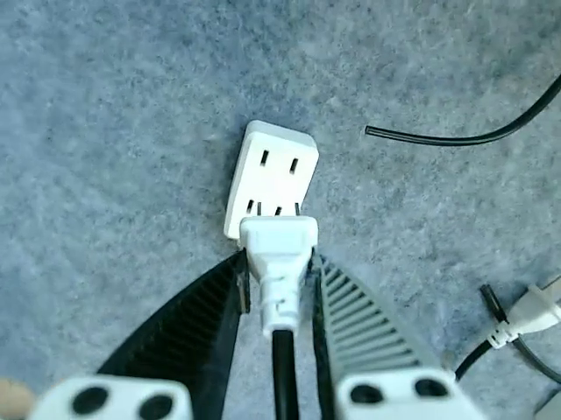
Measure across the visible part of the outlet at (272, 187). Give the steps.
Actual size ≈ 3.1 cm
Opposite edges: (233, 176), (304, 196)
Apparent size = √((304 − 233)² + (196 − 176)²) = 74 px
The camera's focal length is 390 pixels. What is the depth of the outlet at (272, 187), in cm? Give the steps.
Distance = focal length × actual size / apparent size = 390 × 3.1 / 74 = 16.3 cm
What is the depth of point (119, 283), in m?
0.191
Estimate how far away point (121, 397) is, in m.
0.072
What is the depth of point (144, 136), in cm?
16.8
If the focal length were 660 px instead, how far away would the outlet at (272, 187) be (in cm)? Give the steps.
Distance = focal length × actual size / apparent size = 660 × 3.1 / 74 = 27.6 cm
